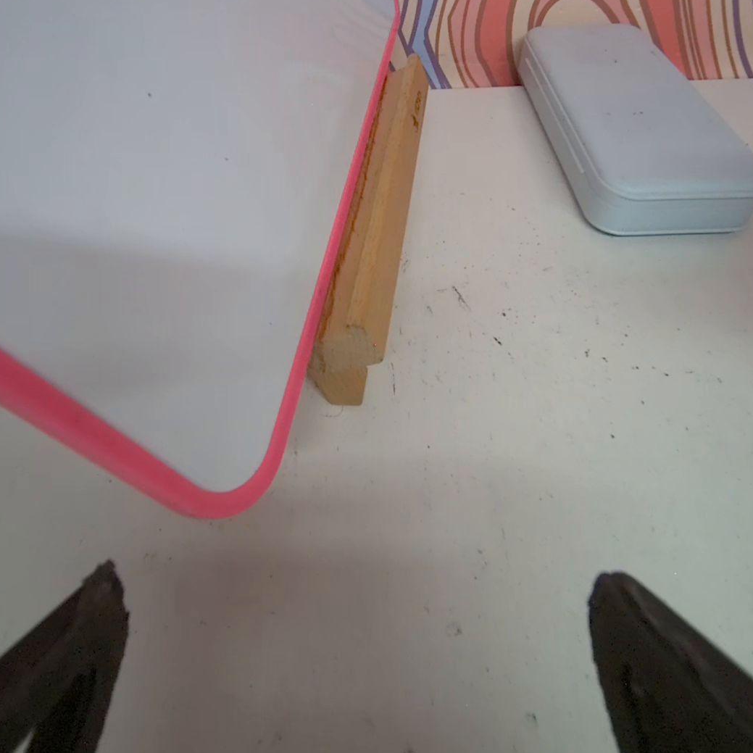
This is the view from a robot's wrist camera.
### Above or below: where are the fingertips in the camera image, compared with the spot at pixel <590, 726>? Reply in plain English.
The fingertips appear above the spot at pixel <590, 726> in the camera image.

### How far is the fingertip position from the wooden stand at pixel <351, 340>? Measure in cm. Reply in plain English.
Straight-line range from the fingertips to the wooden stand at pixel <351, 340>: 7.9 centimetres.

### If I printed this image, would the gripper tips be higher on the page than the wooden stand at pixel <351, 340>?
No.

